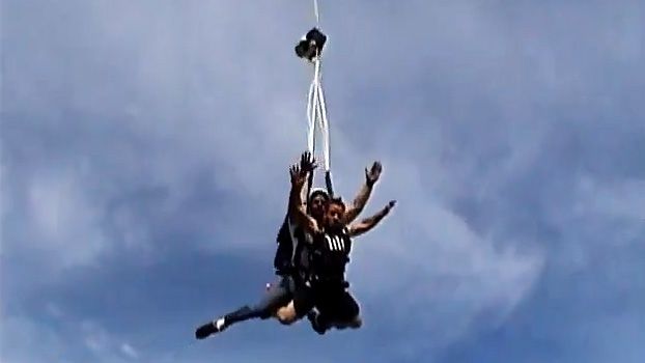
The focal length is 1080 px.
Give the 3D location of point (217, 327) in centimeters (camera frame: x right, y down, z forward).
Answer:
(-105, 146, 1076)

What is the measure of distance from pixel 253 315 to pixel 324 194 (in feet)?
4.90

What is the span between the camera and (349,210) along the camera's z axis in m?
10.5

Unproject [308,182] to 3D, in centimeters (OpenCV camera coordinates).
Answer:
(-13, 0, 1017)

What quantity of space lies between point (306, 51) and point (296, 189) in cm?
133

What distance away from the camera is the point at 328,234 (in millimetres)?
10203

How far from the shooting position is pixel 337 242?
33.5 feet

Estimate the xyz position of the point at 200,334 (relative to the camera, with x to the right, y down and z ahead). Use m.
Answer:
(-1.21, 1.53, 10.73)

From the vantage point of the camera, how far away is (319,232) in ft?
33.4

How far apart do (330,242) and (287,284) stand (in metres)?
0.86

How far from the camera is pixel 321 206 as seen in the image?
1038 cm

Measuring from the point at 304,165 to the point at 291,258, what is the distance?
1.23m

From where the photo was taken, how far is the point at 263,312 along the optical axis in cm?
1091

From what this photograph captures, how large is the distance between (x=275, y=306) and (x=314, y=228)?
113 centimetres

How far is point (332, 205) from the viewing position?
10391 millimetres

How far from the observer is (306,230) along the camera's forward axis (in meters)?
10.2

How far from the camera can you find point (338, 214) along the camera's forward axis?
10.4 m
